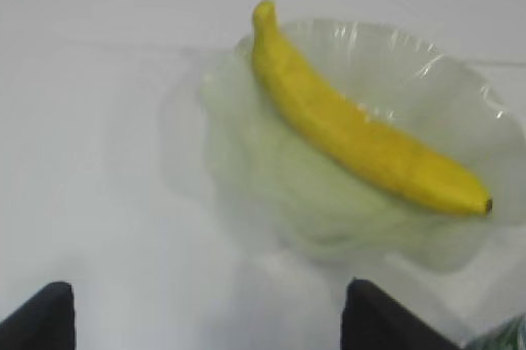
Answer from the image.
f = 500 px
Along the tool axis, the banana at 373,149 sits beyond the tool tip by 9.3 in.
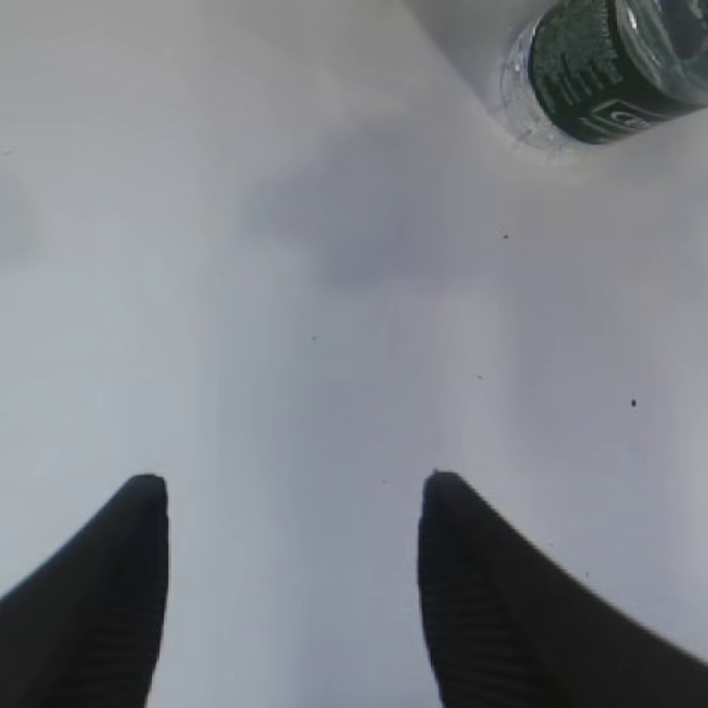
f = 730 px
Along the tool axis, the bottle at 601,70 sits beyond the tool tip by 6.4 in.
